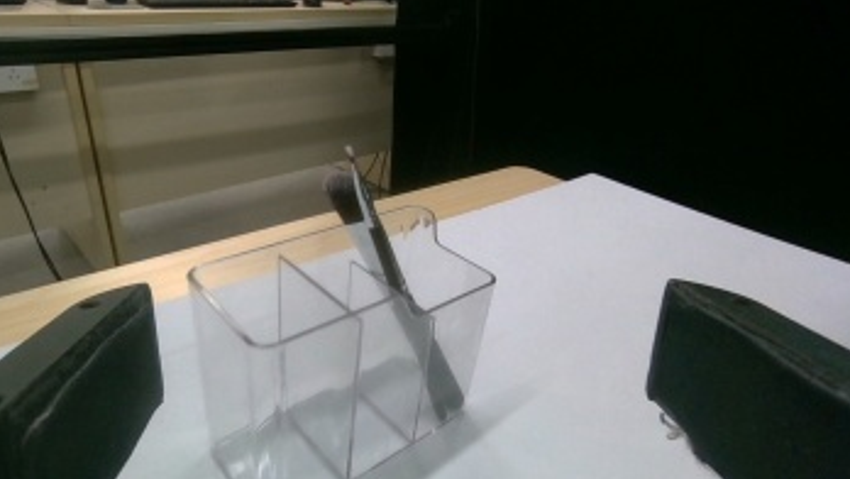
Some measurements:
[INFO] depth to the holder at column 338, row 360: 0.20 meters.
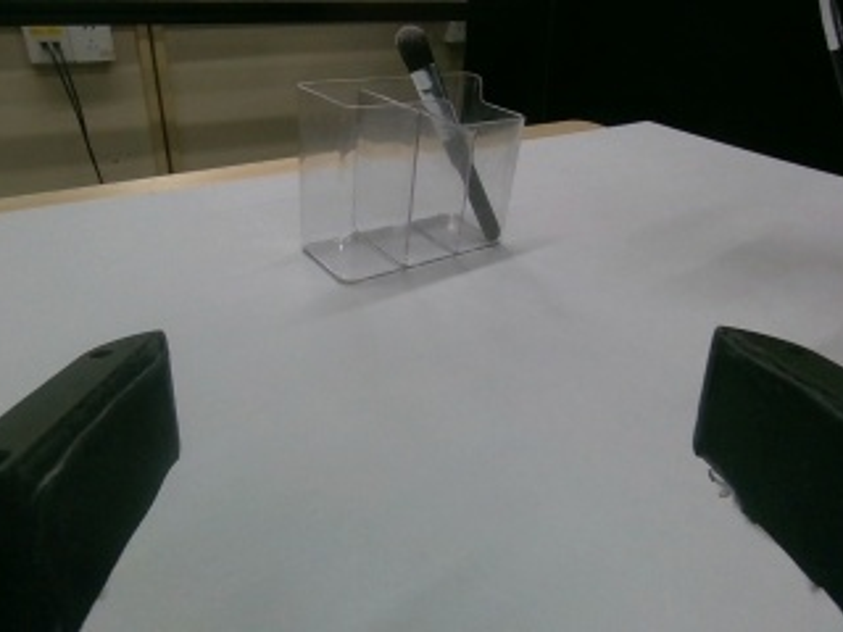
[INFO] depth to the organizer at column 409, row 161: 0.31 meters.
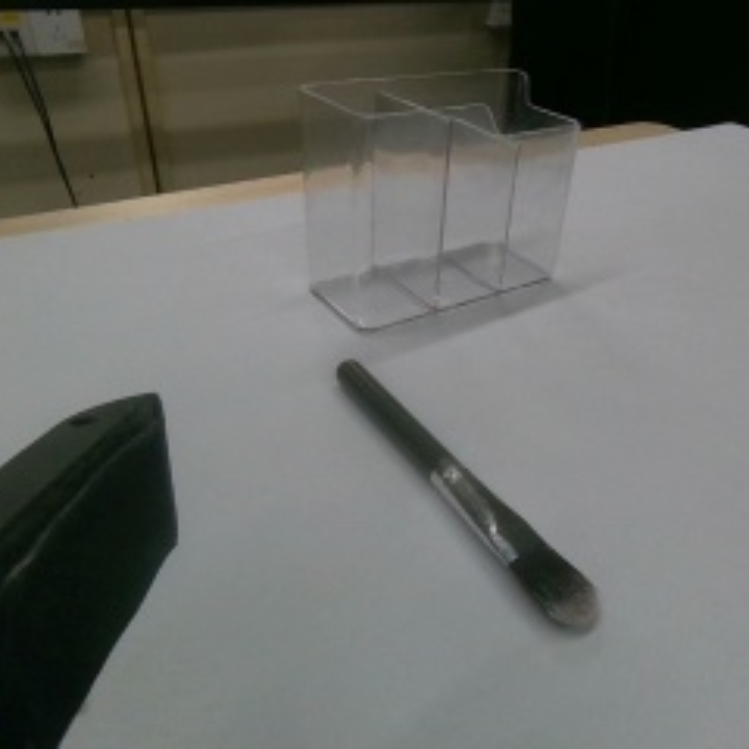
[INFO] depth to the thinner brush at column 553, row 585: 0.20 meters.
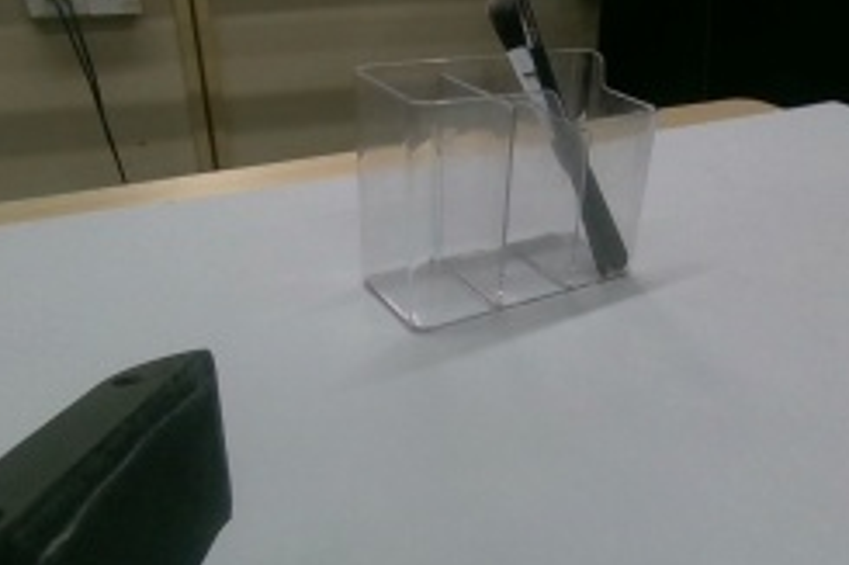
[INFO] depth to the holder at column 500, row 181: 0.31 meters.
